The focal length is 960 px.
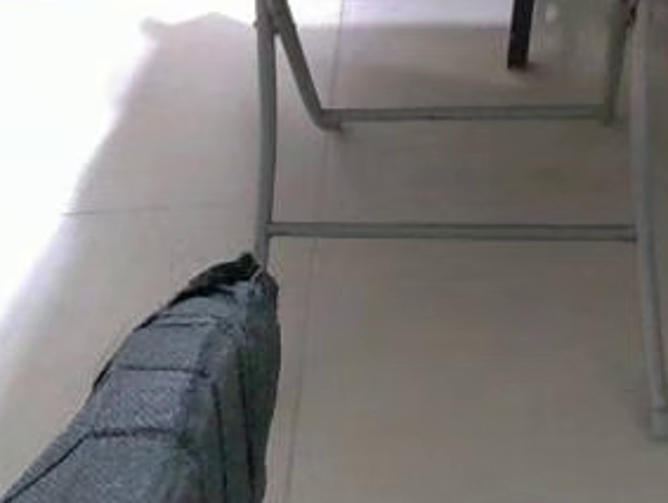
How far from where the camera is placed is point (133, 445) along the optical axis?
72mm

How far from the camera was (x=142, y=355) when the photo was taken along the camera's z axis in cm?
8.2

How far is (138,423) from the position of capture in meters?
0.074

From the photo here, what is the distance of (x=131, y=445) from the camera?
0.072 m
